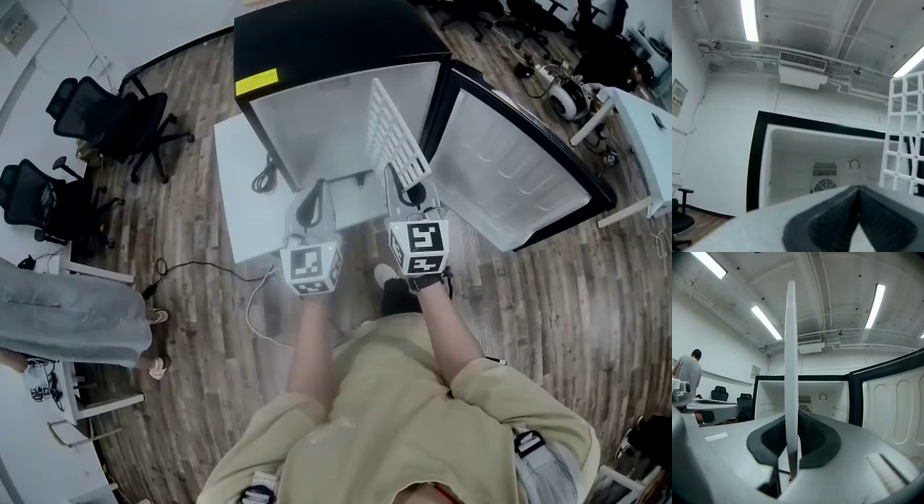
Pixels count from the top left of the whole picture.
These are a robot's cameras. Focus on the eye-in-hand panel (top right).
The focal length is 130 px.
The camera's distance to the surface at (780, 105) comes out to 10 feet.
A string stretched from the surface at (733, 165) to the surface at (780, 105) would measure 5 feet.
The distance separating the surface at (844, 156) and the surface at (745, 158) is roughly 8 feet.
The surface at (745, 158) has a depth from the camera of 9 feet.
